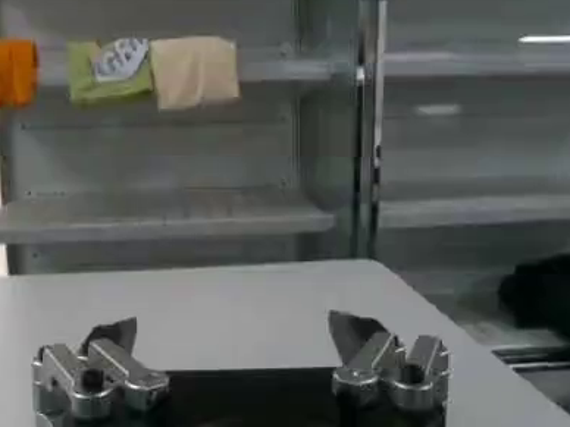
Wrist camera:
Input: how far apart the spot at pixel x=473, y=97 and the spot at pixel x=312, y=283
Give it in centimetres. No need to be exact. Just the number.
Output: 124
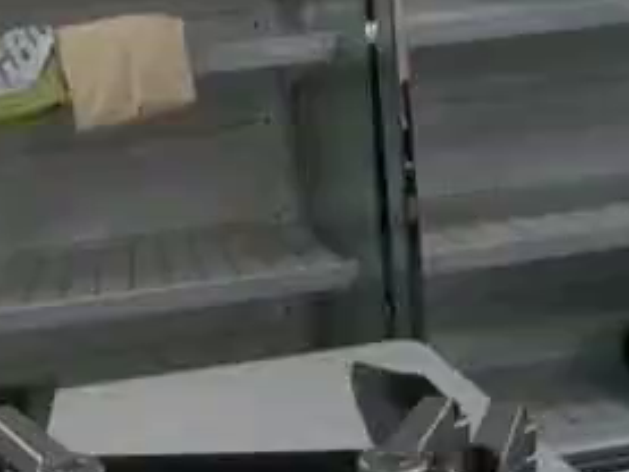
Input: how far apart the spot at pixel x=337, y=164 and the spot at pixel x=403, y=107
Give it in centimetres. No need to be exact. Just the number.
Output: 24
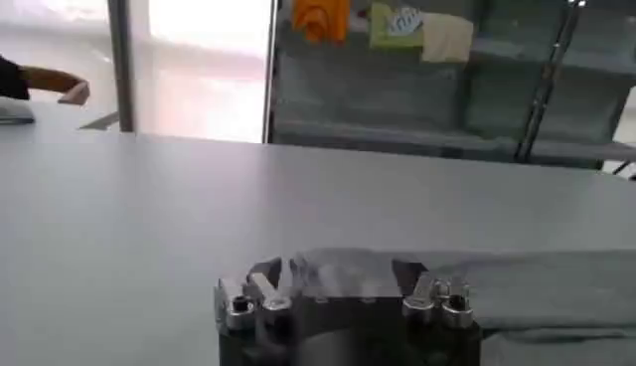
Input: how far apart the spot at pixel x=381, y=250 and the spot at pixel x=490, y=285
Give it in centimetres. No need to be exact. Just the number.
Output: 10
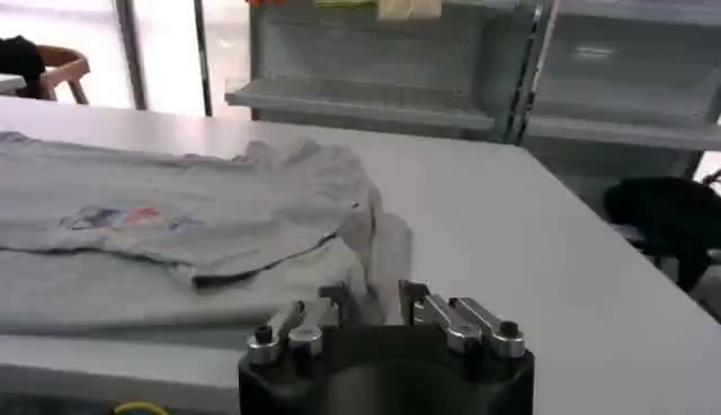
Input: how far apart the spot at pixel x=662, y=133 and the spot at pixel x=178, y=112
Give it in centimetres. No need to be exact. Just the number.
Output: 209
